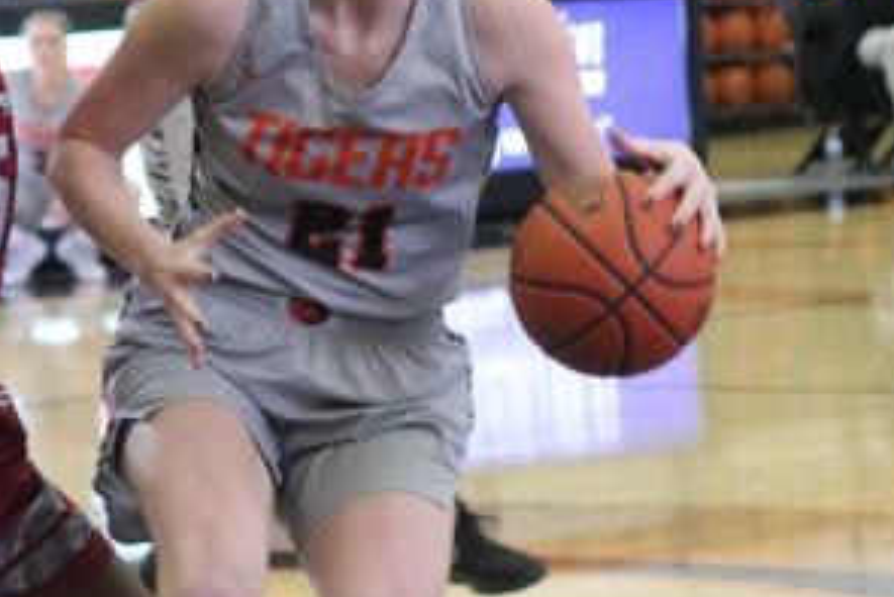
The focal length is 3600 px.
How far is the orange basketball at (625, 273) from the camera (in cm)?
455.1
